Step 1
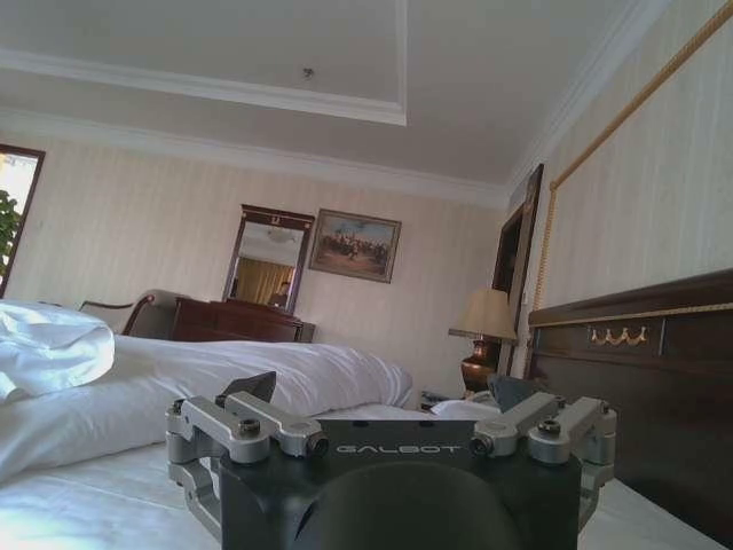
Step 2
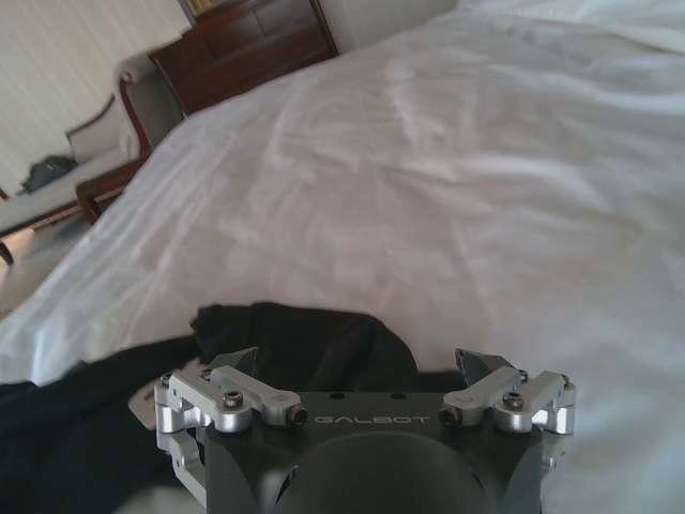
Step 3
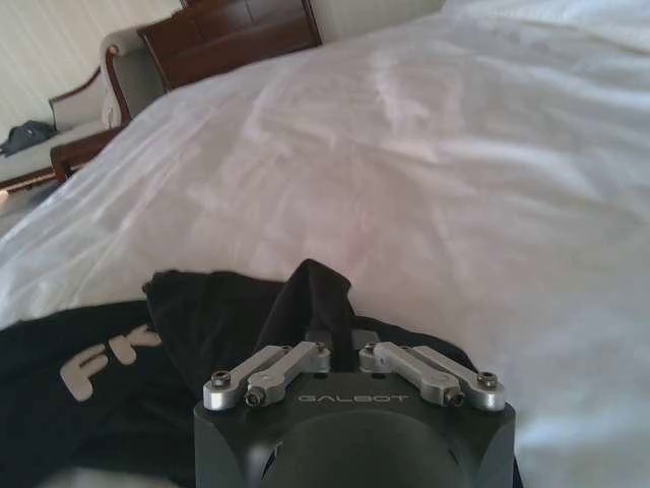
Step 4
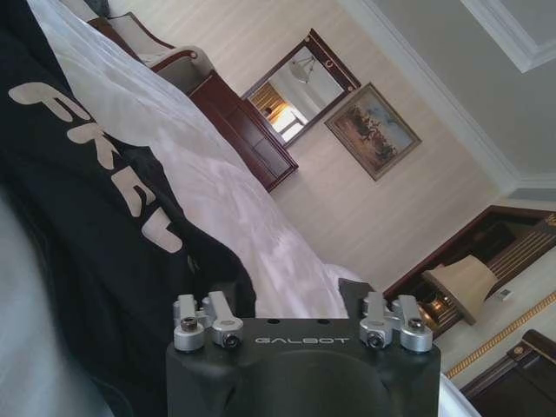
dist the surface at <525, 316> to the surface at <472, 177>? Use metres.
1.84

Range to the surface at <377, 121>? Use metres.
3.41

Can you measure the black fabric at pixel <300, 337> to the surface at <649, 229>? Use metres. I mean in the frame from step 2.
0.30

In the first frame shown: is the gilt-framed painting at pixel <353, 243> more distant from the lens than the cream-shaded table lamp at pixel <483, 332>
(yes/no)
Yes

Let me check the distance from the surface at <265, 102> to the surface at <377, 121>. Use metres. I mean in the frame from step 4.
1.14

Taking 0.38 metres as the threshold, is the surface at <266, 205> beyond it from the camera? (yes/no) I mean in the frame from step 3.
Yes

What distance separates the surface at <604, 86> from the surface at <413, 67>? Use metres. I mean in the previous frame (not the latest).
0.33

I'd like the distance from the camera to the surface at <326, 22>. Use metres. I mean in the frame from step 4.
3.38

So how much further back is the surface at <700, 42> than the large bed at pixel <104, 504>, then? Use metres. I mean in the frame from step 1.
0.63

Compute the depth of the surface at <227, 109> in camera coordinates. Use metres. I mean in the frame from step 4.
3.03

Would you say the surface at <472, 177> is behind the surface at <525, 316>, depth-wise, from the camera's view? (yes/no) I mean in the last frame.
Yes

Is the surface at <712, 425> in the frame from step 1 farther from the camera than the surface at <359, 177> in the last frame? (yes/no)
No

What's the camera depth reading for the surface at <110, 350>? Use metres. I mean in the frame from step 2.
0.48

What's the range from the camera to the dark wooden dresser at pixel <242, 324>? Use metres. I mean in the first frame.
3.82

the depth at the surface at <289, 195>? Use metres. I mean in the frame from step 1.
4.43

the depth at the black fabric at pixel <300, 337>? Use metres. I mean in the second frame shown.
0.38

